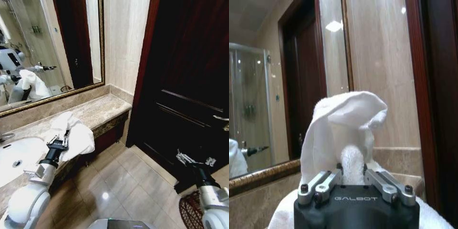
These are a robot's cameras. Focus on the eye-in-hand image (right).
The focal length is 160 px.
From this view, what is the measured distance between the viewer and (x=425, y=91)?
2.647ft

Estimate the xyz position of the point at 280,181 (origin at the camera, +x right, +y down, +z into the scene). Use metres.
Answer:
(-0.261, 0.209, 0.647)

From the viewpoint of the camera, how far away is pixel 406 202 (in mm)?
115

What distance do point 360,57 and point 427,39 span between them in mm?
432

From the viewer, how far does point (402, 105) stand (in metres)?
0.911

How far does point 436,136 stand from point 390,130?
9.92 inches

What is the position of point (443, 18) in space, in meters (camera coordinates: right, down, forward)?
(0.541, -0.388, 0.845)

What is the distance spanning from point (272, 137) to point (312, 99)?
82.3 cm

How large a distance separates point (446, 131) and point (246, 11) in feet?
6.528

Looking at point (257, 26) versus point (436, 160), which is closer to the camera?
point (436, 160)

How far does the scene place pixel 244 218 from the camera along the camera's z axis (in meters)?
0.546

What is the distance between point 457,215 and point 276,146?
1.835 m

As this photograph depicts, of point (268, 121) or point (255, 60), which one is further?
point (255, 60)

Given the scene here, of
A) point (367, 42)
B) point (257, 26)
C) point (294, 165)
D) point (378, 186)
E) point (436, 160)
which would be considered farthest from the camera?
point (257, 26)

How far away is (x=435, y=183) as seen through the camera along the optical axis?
784 millimetres

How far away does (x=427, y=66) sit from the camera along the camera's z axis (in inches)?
31.85

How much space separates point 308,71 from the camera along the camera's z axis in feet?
5.395

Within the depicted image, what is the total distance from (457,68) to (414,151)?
38.7 centimetres

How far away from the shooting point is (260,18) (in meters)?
2.112

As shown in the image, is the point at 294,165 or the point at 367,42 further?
the point at 367,42

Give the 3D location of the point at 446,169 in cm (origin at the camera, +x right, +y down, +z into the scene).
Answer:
(55.4, 22.1, 83.8)

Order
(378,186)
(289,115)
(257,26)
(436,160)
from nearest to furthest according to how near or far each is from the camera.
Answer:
(378,186), (436,160), (289,115), (257,26)

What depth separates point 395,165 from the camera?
931 millimetres
